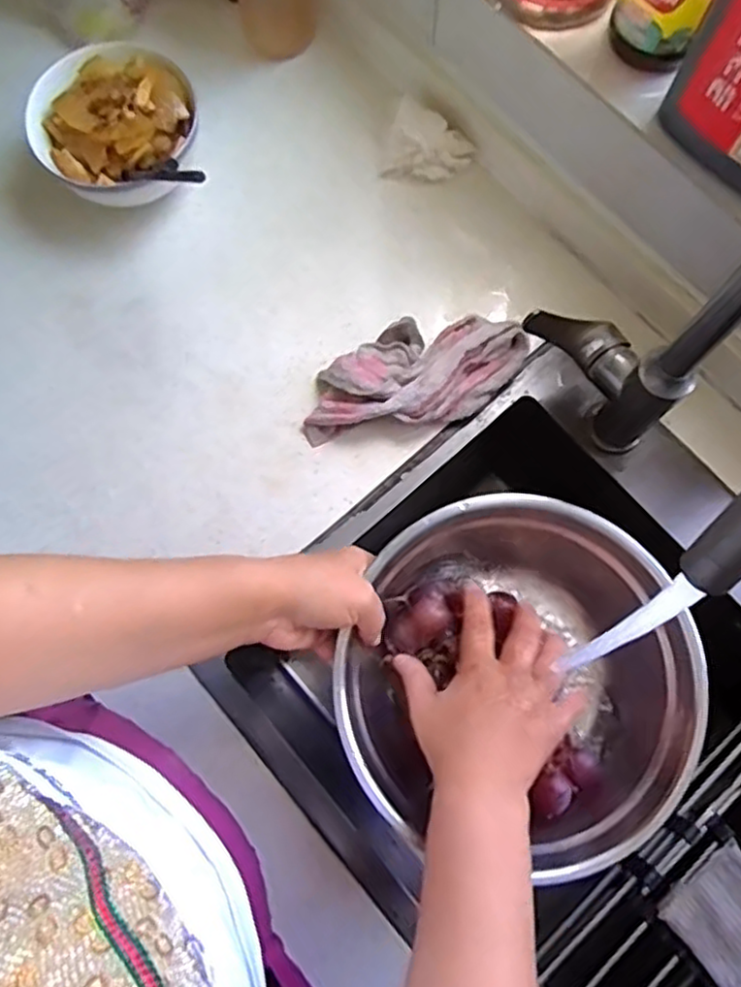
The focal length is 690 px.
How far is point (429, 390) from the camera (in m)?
0.59
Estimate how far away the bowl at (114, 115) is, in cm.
64.0
